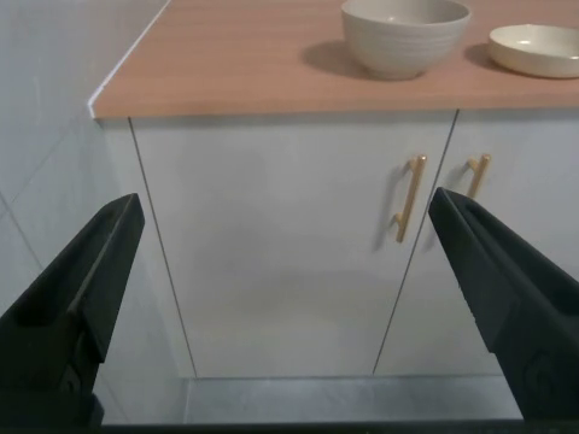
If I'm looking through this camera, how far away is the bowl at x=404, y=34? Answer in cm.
40.9 centimeters

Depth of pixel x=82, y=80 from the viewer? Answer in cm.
36.3 centimeters

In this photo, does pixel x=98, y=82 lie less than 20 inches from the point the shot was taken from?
yep

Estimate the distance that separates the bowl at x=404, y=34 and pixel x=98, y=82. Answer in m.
0.322 meters

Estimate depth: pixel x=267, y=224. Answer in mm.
544 millimeters

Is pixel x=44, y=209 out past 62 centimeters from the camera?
nope

